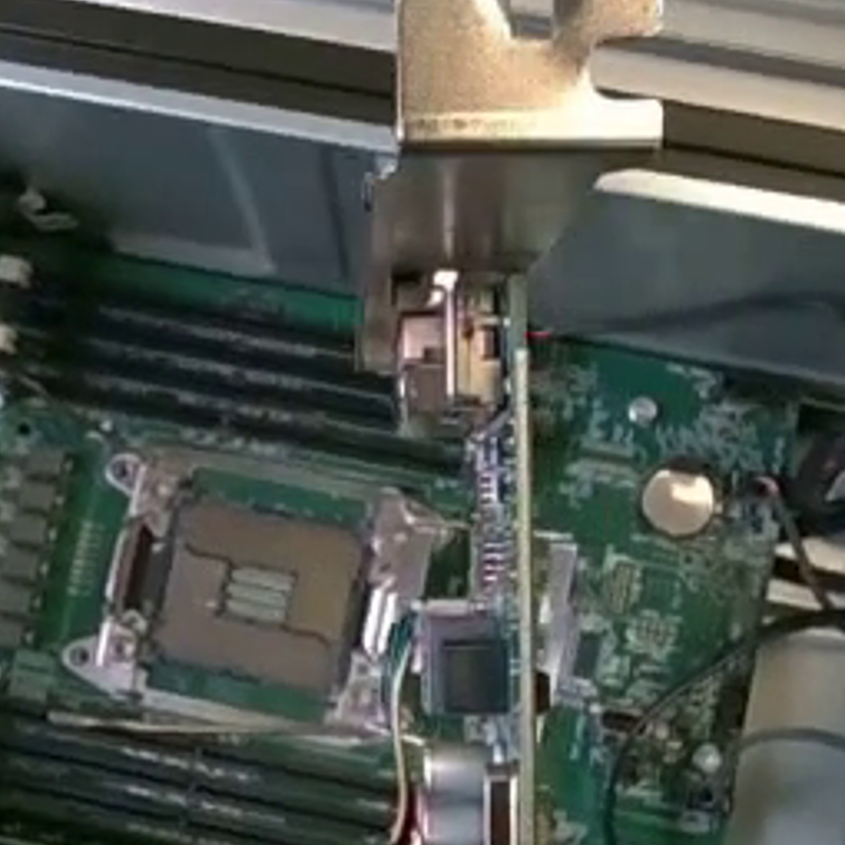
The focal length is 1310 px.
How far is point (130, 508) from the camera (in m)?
0.381
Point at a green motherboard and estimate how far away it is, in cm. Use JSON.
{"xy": [120, 541], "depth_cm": 37.7}
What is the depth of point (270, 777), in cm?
37.2
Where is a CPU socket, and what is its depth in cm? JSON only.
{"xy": [260, 588], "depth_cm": 37.8}
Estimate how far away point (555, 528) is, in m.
0.378
